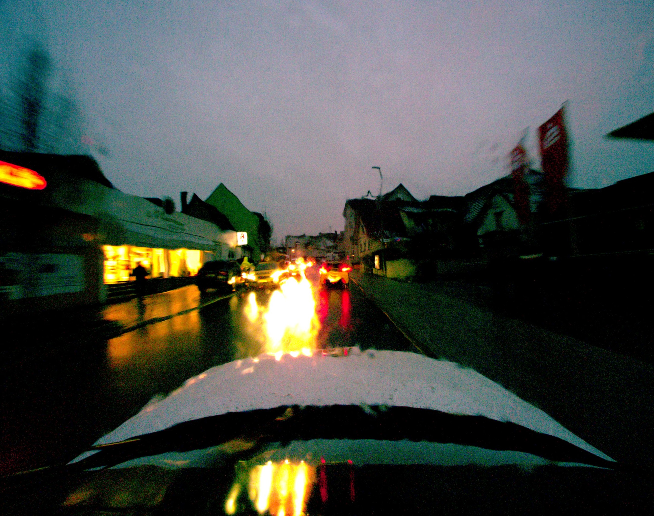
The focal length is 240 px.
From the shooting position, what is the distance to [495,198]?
22.1 meters

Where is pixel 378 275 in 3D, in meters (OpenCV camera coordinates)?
(3.91, 1.53, 20.35)

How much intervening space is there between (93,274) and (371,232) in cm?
2506

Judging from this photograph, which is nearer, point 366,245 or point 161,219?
point 161,219

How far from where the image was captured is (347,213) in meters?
48.9

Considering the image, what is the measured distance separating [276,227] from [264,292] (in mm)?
12342

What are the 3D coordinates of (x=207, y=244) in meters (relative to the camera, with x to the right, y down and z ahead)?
(-9.07, -0.87, 17.84)

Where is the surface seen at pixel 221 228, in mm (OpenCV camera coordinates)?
(-10205, -2600, 22673)

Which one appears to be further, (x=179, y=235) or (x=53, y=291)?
(x=179, y=235)

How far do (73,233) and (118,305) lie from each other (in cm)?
319

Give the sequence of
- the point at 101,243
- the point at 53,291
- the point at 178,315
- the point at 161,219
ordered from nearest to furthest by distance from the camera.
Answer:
the point at 178,315 → the point at 53,291 → the point at 101,243 → the point at 161,219

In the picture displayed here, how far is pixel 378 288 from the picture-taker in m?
11.9

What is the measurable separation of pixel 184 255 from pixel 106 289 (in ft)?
20.9

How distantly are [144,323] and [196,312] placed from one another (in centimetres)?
575

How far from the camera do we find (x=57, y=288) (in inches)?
346

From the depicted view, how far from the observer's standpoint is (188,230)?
677 inches

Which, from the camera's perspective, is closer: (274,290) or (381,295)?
(381,295)

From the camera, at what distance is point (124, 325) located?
625 cm

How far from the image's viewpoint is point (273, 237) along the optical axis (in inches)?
997

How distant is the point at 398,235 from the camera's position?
29881mm

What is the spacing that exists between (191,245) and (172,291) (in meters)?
3.27

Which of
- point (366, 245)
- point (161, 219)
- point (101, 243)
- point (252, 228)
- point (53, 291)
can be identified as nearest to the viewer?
point (53, 291)

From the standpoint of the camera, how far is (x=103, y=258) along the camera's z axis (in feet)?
34.6
